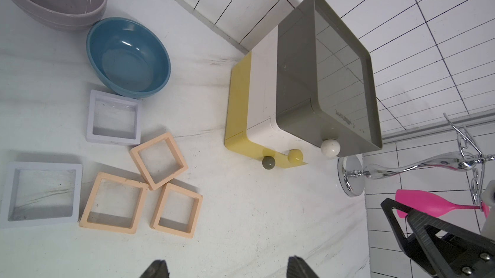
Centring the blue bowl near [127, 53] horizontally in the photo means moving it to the right.
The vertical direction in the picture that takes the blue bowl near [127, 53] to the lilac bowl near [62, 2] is up.
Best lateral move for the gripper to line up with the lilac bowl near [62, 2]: left.
